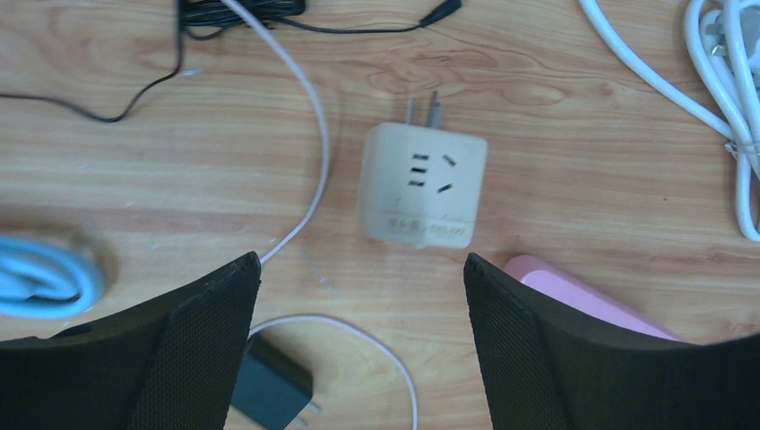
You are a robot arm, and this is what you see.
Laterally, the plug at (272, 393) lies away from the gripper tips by 5 cm to the left.
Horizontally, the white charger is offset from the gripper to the right.
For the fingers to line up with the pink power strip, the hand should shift 10 cm to the right.
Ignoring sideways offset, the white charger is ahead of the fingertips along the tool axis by 6 cm.
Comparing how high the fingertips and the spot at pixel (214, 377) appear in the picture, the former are higher.
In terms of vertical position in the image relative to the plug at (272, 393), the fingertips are further up.
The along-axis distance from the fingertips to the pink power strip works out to 5 cm.
